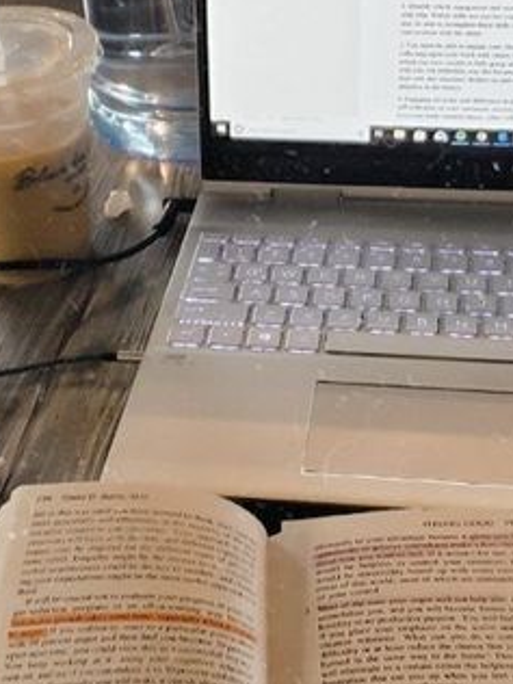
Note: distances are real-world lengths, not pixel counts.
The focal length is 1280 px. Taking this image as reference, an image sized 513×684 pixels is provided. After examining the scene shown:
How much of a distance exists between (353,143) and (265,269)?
95 mm

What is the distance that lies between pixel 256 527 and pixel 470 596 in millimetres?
102

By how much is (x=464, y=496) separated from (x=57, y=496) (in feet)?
0.63

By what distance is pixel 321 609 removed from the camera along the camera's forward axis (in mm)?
557

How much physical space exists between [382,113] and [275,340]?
0.16m

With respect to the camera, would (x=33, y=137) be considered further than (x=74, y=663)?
Yes

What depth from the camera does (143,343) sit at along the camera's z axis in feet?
2.40

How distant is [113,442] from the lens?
2.14 ft

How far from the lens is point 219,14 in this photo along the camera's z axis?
2.42 feet

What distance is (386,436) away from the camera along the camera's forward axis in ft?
2.11

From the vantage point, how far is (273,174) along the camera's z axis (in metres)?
0.78

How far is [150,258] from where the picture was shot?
2.62 feet

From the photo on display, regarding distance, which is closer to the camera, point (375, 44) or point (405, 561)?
point (405, 561)

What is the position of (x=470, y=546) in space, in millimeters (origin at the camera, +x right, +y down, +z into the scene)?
(97, 93, 580)

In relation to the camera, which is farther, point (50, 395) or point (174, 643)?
point (50, 395)

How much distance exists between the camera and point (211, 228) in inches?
30.6

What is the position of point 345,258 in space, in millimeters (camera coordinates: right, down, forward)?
(52, -49, 751)

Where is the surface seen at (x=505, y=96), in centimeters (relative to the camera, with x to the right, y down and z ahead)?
(15, -14, 74)

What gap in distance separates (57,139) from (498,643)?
0.40 meters

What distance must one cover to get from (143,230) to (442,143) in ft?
0.67

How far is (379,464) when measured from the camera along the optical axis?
2.07 ft
